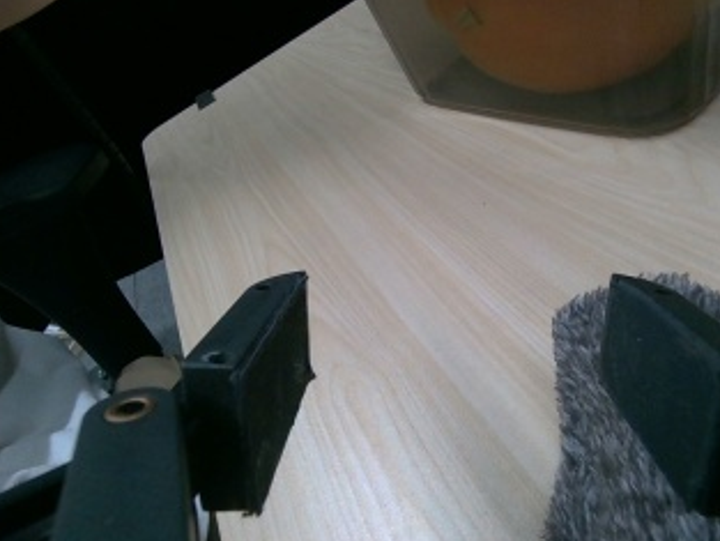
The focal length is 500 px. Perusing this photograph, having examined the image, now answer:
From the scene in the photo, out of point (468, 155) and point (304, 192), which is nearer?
point (468, 155)

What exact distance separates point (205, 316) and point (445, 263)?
0.475 ft

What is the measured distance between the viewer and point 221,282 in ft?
1.032

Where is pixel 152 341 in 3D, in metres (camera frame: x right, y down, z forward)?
(-0.222, 0.077, 0.564)

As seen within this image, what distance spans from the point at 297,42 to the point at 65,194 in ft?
1.027

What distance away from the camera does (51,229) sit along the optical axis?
45.2 centimetres

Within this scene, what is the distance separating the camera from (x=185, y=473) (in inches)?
2.26

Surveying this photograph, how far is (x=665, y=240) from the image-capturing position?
0.618 feet

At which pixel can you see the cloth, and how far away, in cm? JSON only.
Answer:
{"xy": [619, 477], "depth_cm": 11.4}

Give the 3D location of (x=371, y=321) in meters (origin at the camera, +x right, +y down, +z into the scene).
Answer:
(0.006, 0.024, 0.234)

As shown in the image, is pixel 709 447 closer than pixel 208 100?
Yes

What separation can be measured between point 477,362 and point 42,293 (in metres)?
0.449

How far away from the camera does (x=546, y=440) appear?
0.525 ft

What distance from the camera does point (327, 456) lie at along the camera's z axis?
19.6cm

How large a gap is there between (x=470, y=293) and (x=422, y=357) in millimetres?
36

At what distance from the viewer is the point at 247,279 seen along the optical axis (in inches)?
11.96

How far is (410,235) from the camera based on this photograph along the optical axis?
26.2 cm
